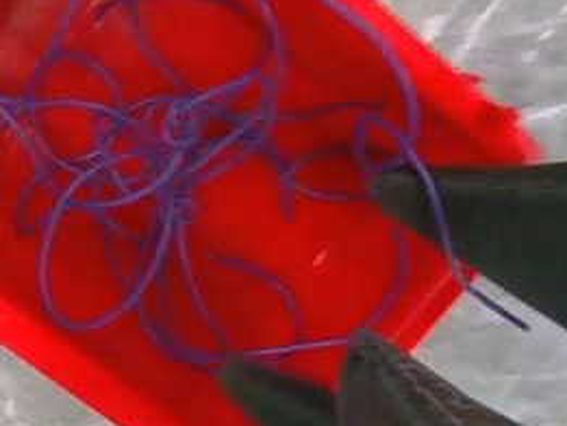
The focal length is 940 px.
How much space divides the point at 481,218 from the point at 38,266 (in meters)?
0.133

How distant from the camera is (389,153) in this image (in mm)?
315

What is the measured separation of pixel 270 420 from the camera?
19.5cm

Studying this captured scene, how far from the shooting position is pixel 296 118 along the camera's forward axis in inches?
12.03

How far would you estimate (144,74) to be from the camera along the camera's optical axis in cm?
28.8

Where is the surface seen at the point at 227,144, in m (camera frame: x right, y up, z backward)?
(-0.019, 0.022, -0.301)

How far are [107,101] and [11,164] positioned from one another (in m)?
0.035

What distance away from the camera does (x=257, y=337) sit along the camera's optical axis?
0.318 metres

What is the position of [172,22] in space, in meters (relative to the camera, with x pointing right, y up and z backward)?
(-0.035, 0.058, -0.287)

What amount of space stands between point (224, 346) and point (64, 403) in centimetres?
5.7

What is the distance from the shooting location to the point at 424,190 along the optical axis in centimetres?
22.9

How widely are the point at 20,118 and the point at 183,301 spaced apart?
0.263 feet

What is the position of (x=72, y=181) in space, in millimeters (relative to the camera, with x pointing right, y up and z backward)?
(-66, 10, -288)

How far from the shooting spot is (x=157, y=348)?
0.301 m

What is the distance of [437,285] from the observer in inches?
11.49

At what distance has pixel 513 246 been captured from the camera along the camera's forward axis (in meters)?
0.225
